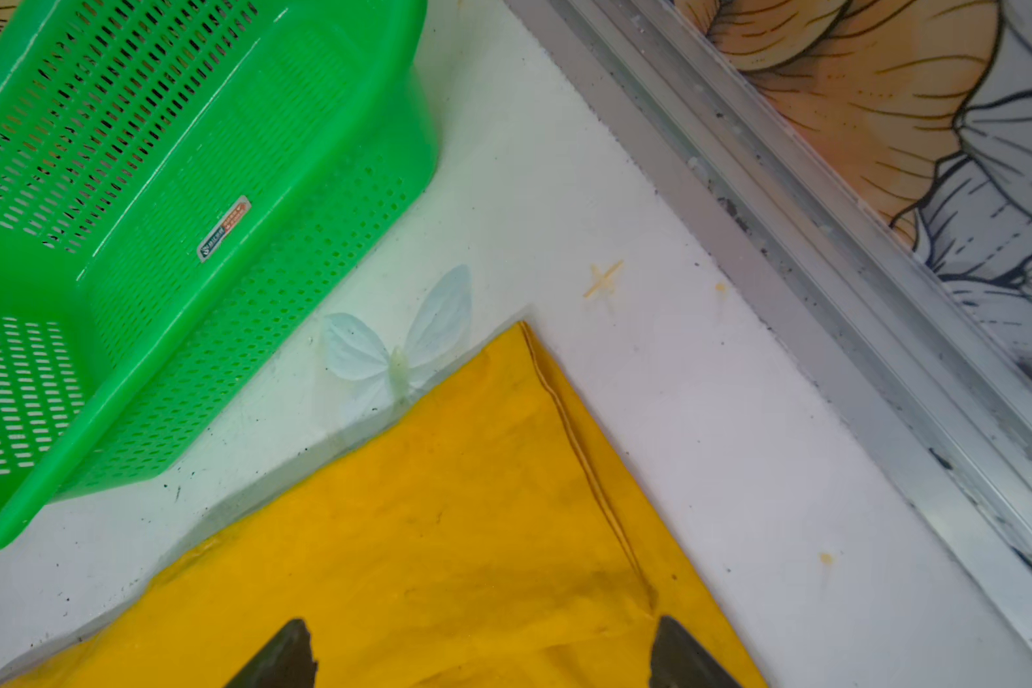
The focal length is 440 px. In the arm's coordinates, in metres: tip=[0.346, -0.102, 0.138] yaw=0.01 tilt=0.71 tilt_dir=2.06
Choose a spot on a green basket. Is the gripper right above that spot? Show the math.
Green basket: pixel (185, 147)
Spot straight below the gripper: (571, 545)
Gap right in the image ≈ -0.287 m
Gap up in the image ≈ 0.263 m
Image right, in the arm's axes = (cos(yaw), sin(yaw)) = (cos(0.01), sin(0.01)) = (1.000, 0.010)
Image up, in the arm's axes = (-sin(yaw), cos(yaw)) = (-0.010, 1.000)
Move = gap right · image right + gap up · image up = -0.287 · (1.000, 0.010) + 0.263 · (-0.010, 1.000) = (-0.290, 0.260) m
Goal = tip + move = (0.346, -0.102) + (-0.290, 0.260) = (0.056, 0.158) m
Length of the move = √((-0.290)² + 0.260²) = 0.389 m
Lined up (within 0.02 m)? 0.389 ≥ 0.02, so no
